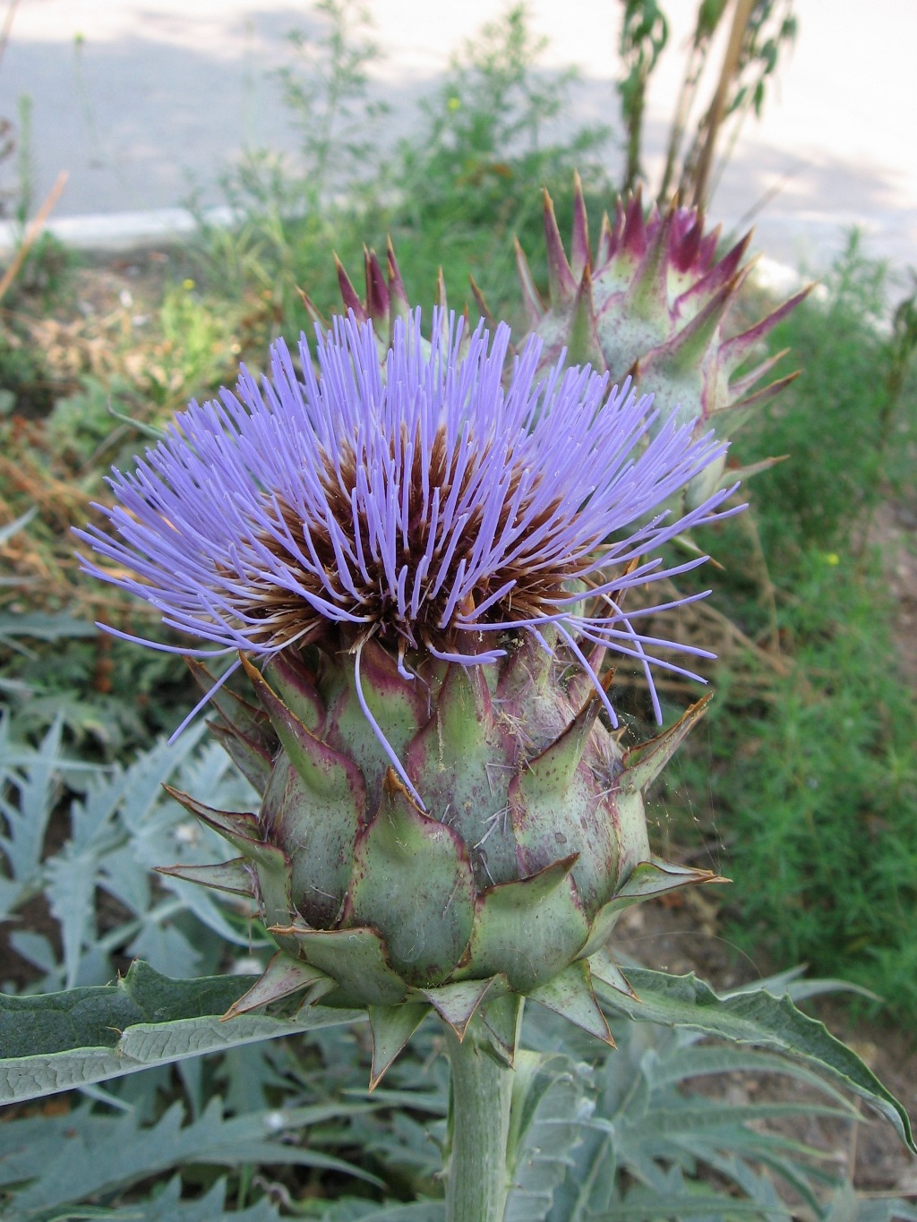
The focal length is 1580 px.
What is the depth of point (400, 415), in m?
0.277
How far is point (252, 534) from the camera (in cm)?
26.4
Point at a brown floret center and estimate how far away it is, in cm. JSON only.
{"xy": [377, 585], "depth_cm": 26.4}
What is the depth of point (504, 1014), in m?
0.253
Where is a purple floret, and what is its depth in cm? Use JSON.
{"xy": [405, 502], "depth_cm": 26.0}
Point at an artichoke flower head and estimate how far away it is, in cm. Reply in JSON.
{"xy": [424, 660], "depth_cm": 26.2}
